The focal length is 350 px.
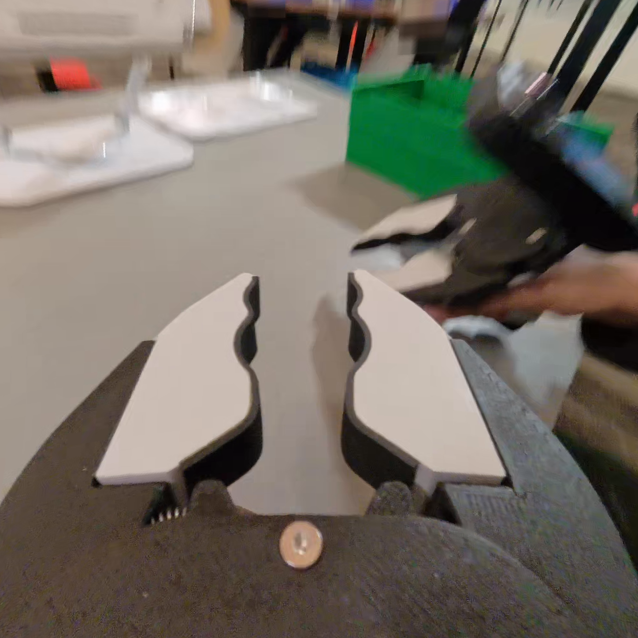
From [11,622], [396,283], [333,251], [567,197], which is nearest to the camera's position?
[11,622]

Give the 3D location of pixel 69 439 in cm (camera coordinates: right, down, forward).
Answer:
(-4.9, 2.3, 6.8)

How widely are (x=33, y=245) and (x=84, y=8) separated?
0.670 feet

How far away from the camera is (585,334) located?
0.882ft

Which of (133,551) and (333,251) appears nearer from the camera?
(133,551)

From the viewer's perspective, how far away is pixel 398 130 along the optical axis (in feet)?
1.420

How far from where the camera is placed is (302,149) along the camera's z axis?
0.525 m

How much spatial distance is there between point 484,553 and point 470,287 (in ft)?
0.598

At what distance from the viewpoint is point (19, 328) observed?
0.239 meters

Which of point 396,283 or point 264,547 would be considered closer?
point 264,547

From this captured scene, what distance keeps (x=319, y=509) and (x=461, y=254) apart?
171 millimetres

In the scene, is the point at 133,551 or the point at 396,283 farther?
the point at 396,283

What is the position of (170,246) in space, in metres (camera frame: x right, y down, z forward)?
(-0.139, -0.069, 0.323)

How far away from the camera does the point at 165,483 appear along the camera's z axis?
0.063 m

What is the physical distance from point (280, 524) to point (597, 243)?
0.218 metres

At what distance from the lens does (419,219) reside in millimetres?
268

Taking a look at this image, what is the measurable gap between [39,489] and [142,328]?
0.699ft

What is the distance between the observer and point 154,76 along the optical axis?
2.833m

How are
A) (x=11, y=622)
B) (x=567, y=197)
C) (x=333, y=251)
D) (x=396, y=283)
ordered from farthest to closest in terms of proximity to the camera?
(x=333, y=251) → (x=396, y=283) → (x=567, y=197) → (x=11, y=622)

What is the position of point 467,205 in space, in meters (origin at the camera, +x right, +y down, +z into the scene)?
(0.101, -0.079, 0.243)

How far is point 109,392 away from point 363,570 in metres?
0.062

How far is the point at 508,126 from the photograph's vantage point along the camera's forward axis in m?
0.148

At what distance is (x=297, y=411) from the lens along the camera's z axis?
0.232m
